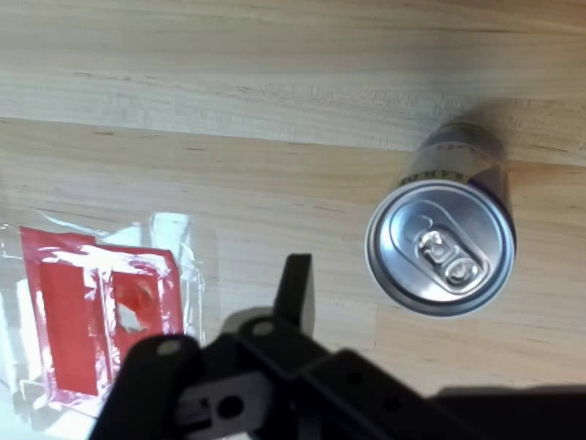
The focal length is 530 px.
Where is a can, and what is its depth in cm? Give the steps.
Location: (440, 247)
Opposite edges: (398, 185), (512, 266)
Size in the image = √((512 - 398)² + (266 - 185)²) = 140 px
Actual size ≈ 4.8 cm
Distance from the camera = focal length × actual size / size in the image = 530 × 4.8 / 140 = 18.2 cm
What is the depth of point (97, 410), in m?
0.434
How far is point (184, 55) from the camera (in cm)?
33.3
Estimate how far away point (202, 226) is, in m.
0.363
